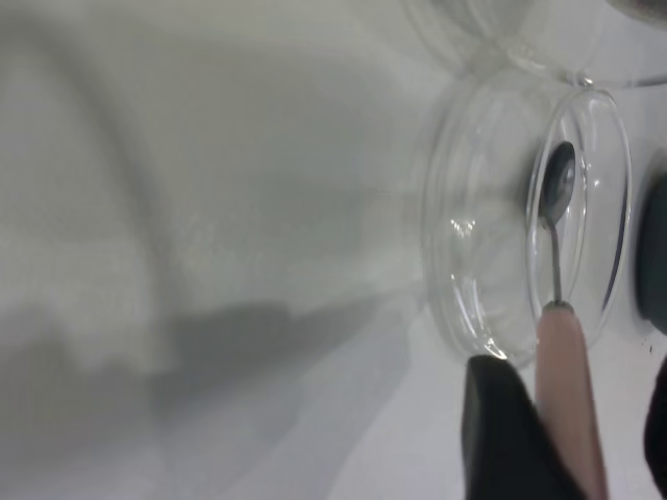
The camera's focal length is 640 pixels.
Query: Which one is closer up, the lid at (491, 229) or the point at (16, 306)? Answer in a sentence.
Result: The point at (16, 306) is closer.
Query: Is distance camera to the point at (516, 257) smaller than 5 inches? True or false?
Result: False.
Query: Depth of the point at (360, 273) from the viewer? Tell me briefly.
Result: About 5.7 inches.
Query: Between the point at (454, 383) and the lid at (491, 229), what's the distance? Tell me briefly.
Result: Straight line: 1.8 inches.
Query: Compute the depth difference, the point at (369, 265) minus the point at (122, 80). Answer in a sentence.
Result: The point at (369, 265) is 2.0 inches farther back.
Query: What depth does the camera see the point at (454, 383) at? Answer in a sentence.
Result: It's 7.3 inches away.
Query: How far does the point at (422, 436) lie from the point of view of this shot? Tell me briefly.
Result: Somewhere near 6.9 inches.
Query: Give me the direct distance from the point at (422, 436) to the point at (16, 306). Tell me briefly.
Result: Best guess: 4.6 inches.
